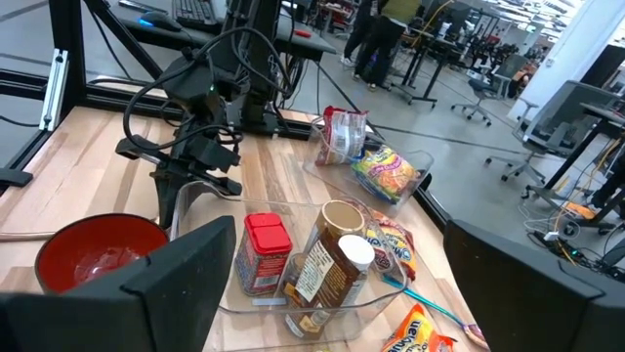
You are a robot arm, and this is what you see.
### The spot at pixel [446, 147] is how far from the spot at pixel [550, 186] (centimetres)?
I'd say 112cm.

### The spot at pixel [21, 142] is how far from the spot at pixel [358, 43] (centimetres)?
I'd say 515cm.

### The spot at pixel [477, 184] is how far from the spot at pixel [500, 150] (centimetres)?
I'd say 148cm.

